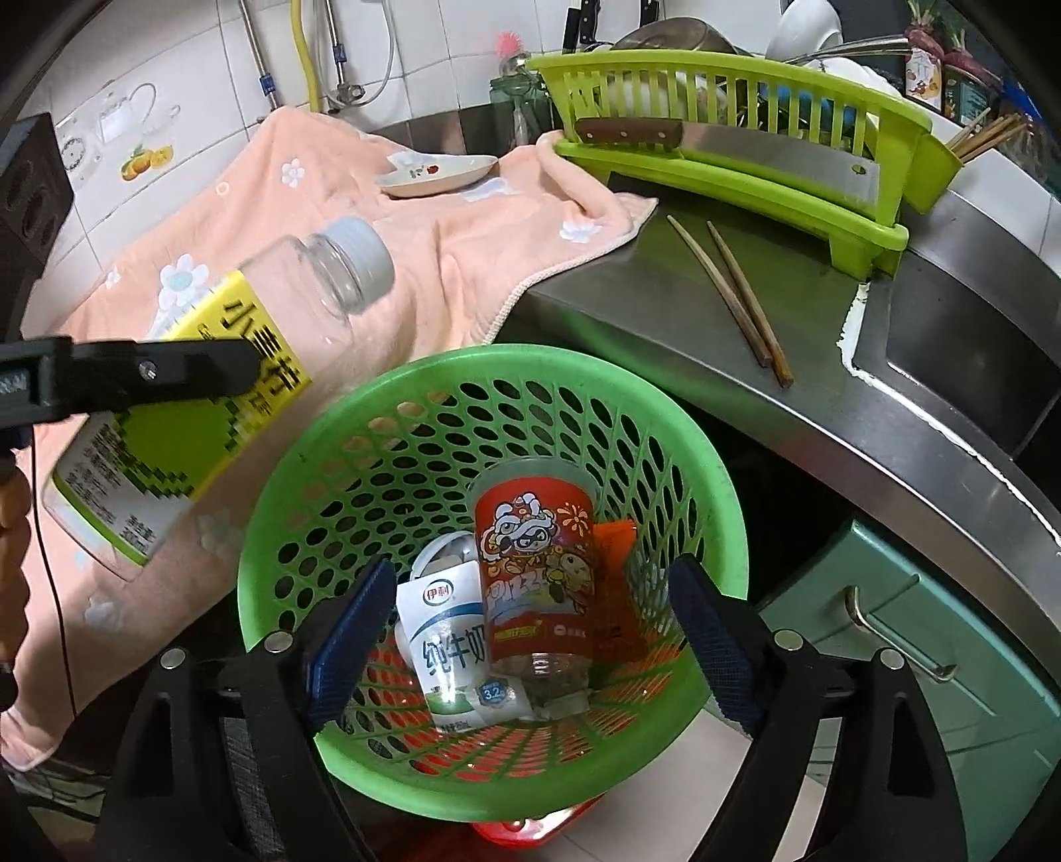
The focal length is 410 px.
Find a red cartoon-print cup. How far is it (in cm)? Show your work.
Position in the image: (532, 507)
Edges: (480, 567), (593, 567)
Span in the image = 593 − 480 = 113 px
True span ≈ 6.4 cm
Distance from the camera = focal length × true span ÷ span in the image = 410 × 6.4 ÷ 113 = 23.2 cm
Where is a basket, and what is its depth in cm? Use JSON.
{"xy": [377, 477], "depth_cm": 29.6}
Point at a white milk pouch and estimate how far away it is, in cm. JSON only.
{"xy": [439, 609], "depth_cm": 24.4}
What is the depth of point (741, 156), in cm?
24.6
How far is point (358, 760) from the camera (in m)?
0.123
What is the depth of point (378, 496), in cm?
30.2
